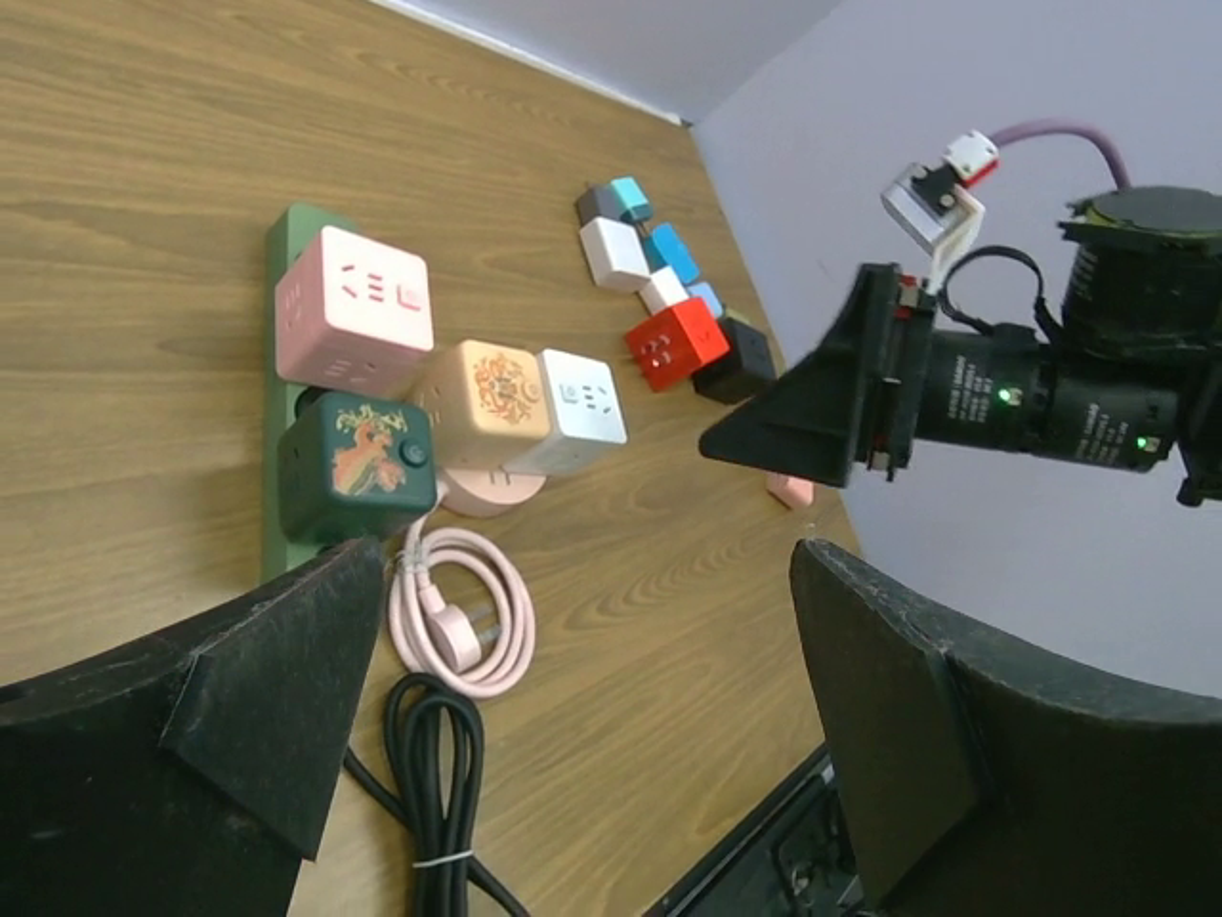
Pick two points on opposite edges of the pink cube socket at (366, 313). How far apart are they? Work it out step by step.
Actual size ~ 8.3 cm
Edge pixels: (276, 298), (430, 325)
Apparent size = sqrt((430 - 276)**2 + (325 - 298)**2) = 156 px
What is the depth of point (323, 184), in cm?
48.8
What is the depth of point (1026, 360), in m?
0.338
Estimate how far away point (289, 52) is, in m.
0.507
